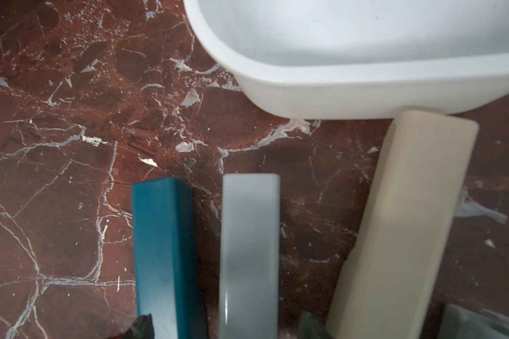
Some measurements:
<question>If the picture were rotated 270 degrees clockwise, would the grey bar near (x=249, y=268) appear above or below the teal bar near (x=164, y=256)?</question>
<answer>above</answer>
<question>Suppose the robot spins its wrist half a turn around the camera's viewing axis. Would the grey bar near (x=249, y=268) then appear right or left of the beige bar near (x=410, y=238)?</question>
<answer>right</answer>
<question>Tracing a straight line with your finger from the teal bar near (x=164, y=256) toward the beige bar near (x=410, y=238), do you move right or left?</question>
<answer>right</answer>
